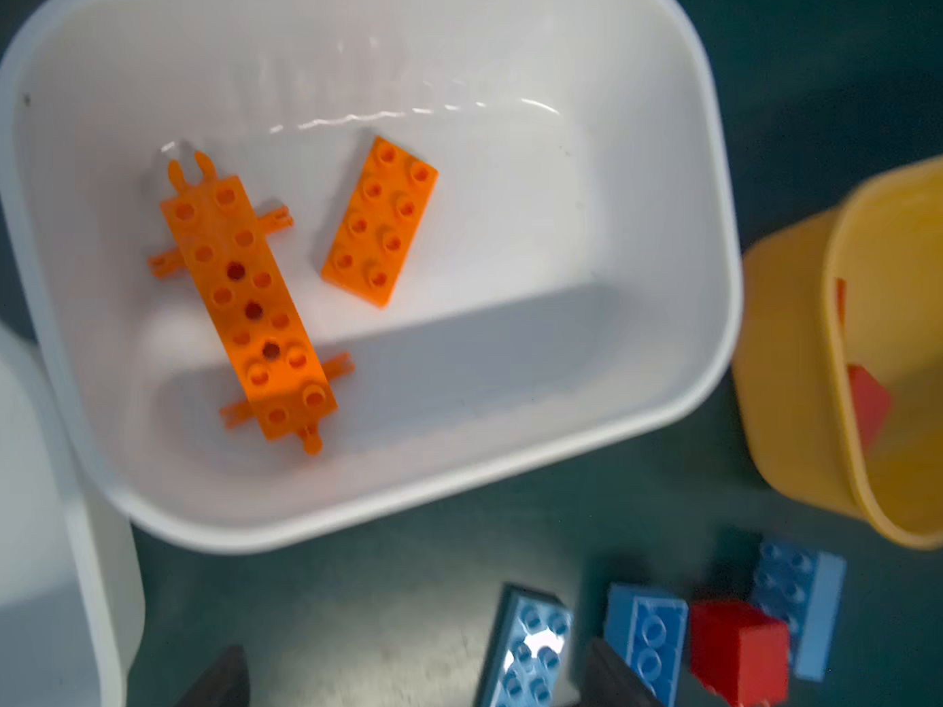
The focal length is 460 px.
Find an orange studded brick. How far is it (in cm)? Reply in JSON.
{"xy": [381, 221], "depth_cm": 19.7}
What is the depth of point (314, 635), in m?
0.211
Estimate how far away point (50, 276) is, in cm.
12.7
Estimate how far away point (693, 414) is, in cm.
25.5
